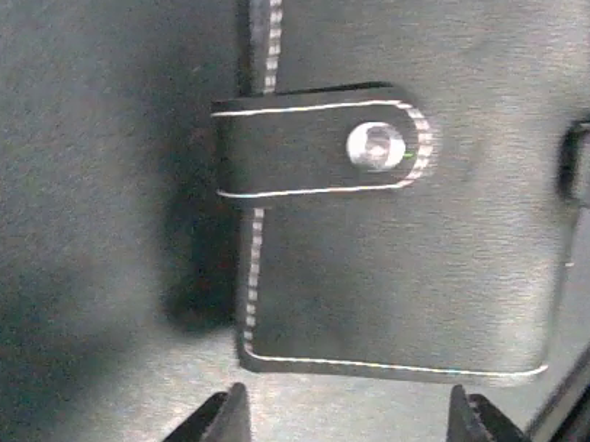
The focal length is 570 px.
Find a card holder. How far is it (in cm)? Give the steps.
Location: (429, 50)
Edge pixels: (237, 100), (562, 138)
Apparent size = √((562 - 237)² + (138 - 100)²) = 327 px
Actual size ≈ 6.5 cm
Depth = focal length · actual size / apparent size = 570 · 6.5 / 327 = 11.3 cm
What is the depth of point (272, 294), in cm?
12.0
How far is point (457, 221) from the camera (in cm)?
11.8
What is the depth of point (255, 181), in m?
0.112
